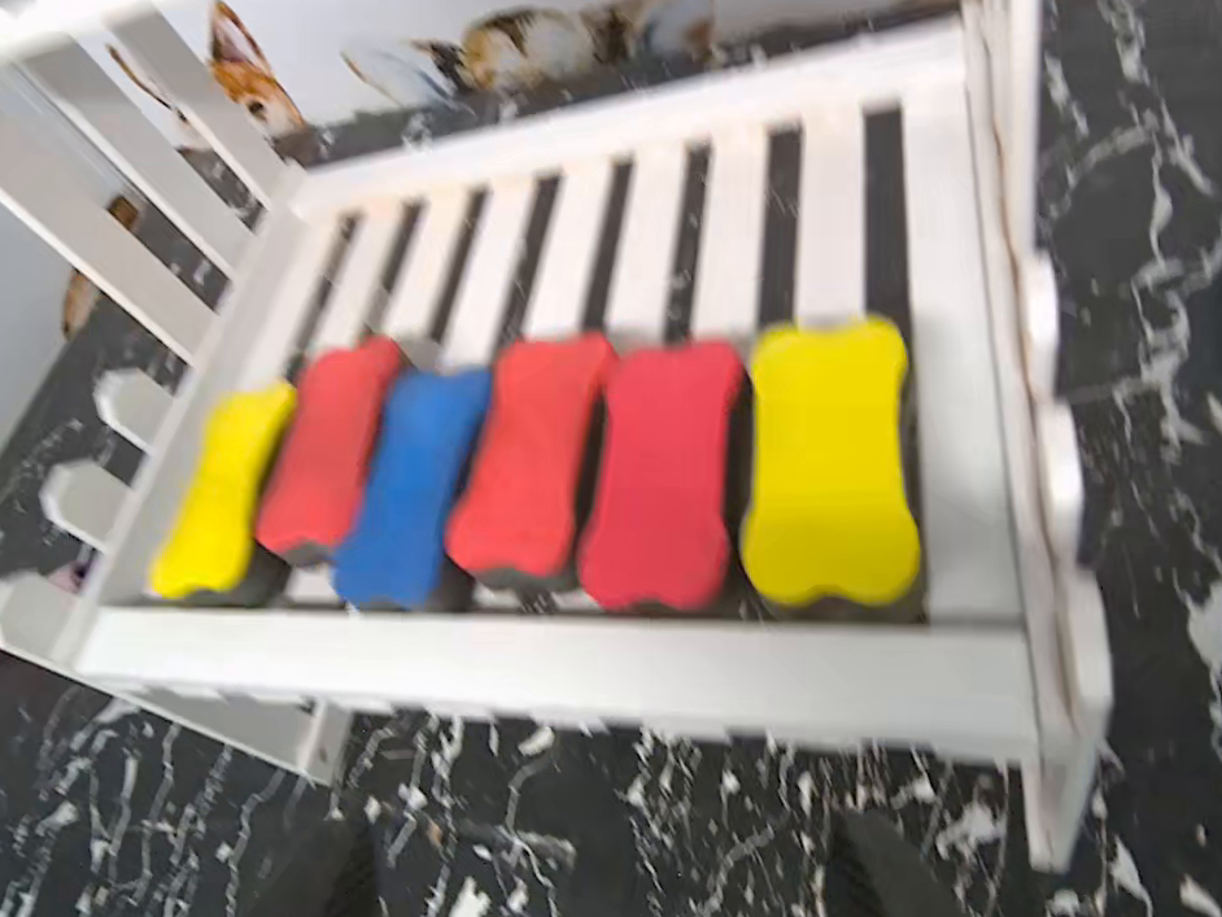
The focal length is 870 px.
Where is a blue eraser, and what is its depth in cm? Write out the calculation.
Position in the image: (393, 555)
Endpoints: (379, 603), (439, 375)
Size in the image = √((439 - 379)² + (603 - 375)²) = 236 px
Actual size ≈ 6.6 cm
Depth = focal length × actual size / size in the image = 870 × 6.6 / 236 = 24.3 cm
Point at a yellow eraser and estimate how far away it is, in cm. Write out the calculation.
Position in the image: (825, 523)
Endpoints: (830, 330), (830, 595)
Size in the image = 595 - 330 = 265 px
Actual size ≈ 6.6 cm
Depth = focal length × actual size / size in the image = 870 × 6.6 / 265 = 21.7 cm
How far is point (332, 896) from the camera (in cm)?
8.2
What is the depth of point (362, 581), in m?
0.240
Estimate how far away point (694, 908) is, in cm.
30.0
